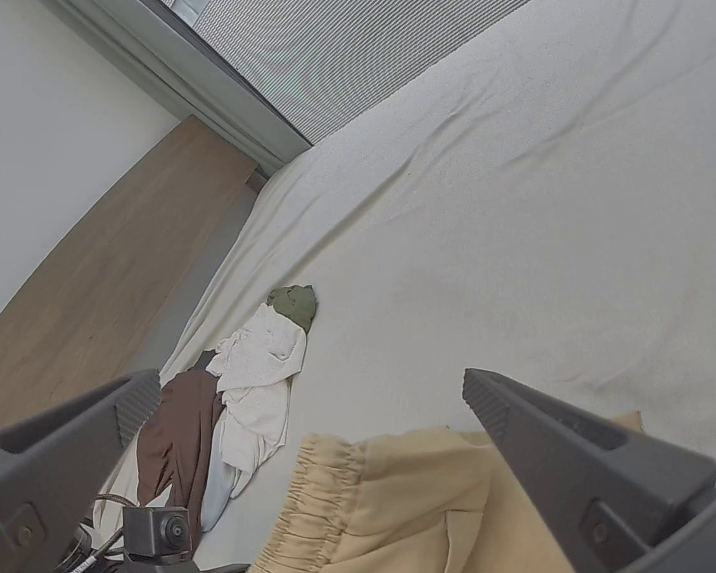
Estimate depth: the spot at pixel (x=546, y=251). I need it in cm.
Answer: It's 33.1 centimetres away.
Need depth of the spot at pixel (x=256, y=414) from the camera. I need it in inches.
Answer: 18.2 inches.
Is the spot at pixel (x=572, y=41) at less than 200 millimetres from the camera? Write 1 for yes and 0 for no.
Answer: 0
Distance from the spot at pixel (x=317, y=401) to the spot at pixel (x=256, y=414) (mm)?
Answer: Estimated: 96 millimetres.
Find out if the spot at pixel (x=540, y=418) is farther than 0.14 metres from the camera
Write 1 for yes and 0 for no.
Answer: 0
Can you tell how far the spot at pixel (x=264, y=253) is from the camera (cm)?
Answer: Approximately 88.8 centimetres.
